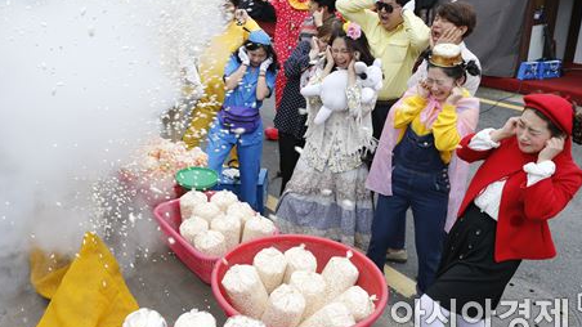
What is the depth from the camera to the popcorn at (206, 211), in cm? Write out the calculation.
Edges: (196, 206), (217, 216)
Physical span across the line of sight ~ 10.9 cm
Apparent span = sqrt((217 - 196)**2 + (216 - 206)**2) = 23 px
Focal length ~ 500 px
Depth = focal length * physical span / apparent span = 500 * 10.9 / 23 = 237.0 cm
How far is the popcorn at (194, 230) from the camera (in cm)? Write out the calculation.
Edges: (202, 217), (183, 237)
Physical span across the line of sight ~ 12.5 cm
Apparent span = sqrt((202 - 183)**2 + (237 - 217)**2) = 28 px
Depth = focal length * physical span / apparent span = 500 * 12.5 / 28 = 223.2 cm
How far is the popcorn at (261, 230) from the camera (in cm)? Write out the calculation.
Edges: (241, 240), (277, 230)
Physical span across the line of sight ~ 16.7 cm
Apparent span = sqrt((277 - 241)**2 + (240 - 230)**2) = 37 px
Depth = focal length * physical span / apparent span = 500 * 16.7 / 37 = 225.7 cm
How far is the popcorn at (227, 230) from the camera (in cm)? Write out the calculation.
Edges: (226, 213), (226, 249)
Physical span across the line of sight ~ 15.8 cm
Apparent span = 249 - 213 = 36 px
Depth = focal length * physical span / apparent span = 500 * 15.8 / 36 = 219.4 cm
